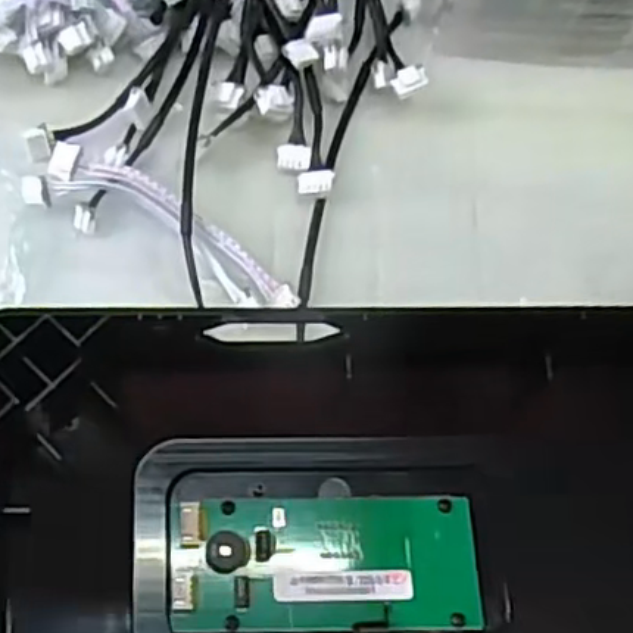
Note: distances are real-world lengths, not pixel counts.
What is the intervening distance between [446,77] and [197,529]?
0.23 m

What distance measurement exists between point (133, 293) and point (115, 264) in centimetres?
1.4

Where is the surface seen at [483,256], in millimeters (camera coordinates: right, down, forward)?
(67, -24, 385)

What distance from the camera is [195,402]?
1.130 ft

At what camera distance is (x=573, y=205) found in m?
0.40

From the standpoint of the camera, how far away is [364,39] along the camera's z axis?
1.356 feet

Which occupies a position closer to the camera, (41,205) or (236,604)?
(236,604)

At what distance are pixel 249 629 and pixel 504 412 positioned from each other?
13.3 cm

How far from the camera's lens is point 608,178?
40.2 centimetres

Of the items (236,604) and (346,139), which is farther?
(346,139)

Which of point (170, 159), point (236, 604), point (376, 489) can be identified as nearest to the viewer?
point (236, 604)

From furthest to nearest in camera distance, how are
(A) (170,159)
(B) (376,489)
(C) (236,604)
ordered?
(A) (170,159) > (B) (376,489) > (C) (236,604)

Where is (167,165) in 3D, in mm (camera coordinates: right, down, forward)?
(-63, -63, 369)

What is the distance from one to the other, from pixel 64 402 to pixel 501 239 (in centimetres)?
19.4

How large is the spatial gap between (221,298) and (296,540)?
0.10 m

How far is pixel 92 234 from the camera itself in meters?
0.35

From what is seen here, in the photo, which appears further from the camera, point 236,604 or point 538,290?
point 538,290

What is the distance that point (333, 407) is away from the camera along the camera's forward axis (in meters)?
0.36

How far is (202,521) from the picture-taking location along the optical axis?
31.0cm

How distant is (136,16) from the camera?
0.38 metres

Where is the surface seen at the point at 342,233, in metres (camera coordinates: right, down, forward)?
(0.010, -0.035, 0.383)

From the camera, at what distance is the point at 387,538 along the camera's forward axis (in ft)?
1.06

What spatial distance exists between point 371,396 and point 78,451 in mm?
119
